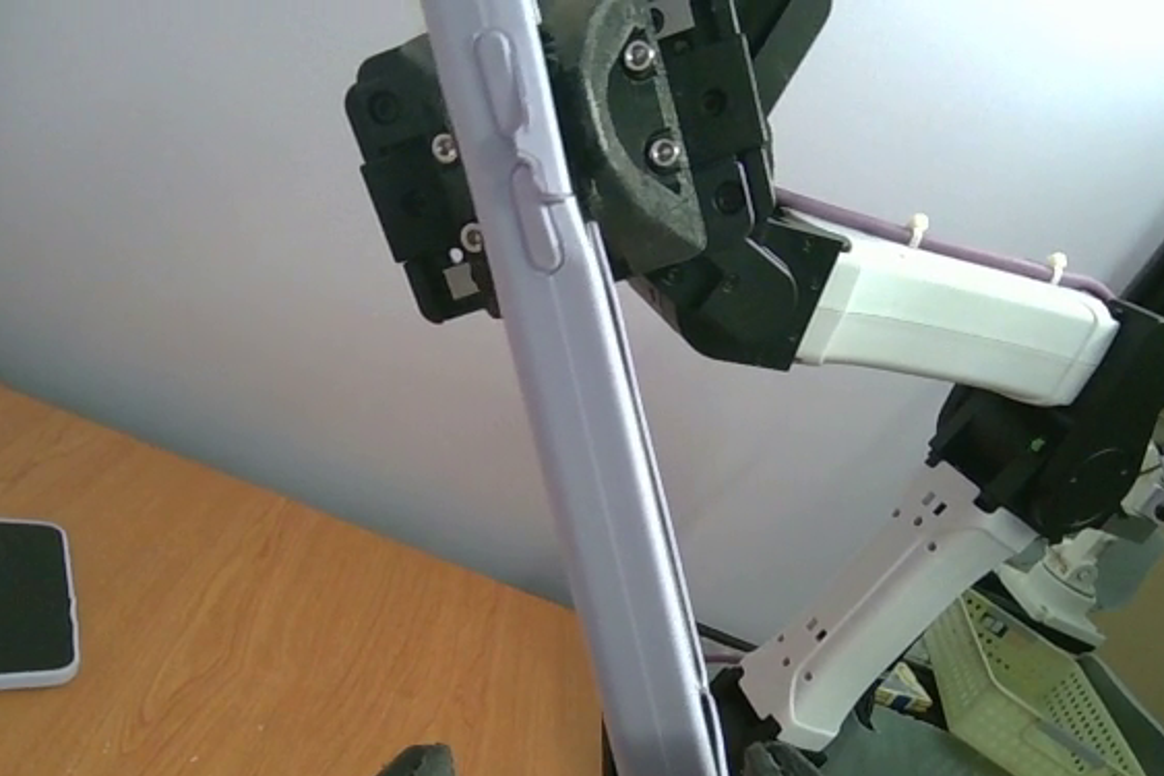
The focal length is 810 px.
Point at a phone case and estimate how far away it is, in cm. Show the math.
Position in the image: (546, 257)
Opposite edges: (537, 444), (641, 417)
Apparent size = sqrt((641 - 537)^2 + (444 - 417)^2) = 107 px
Actual size ≈ 1.2 cm
Depth = focal length * actual size / apparent size = 810 * 1.2 / 107 = 9.1 cm
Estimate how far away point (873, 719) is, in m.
0.886
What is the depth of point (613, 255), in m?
0.177
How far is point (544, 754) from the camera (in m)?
0.627
